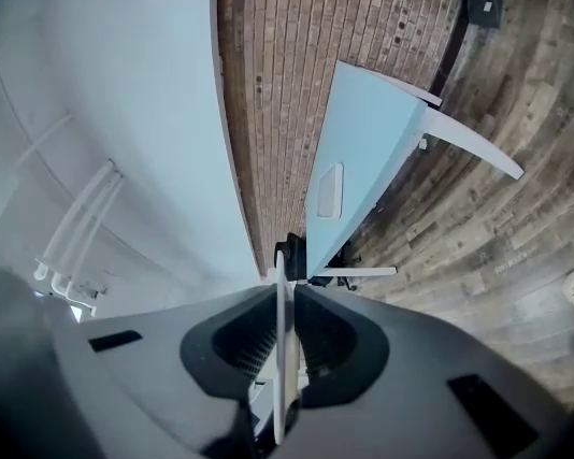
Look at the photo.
[request] Locate the table and estimate the distance from the camera (inches).
[reply] column 363, row 144, 17.4 inches
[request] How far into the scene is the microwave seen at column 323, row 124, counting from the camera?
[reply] no microwave in this image
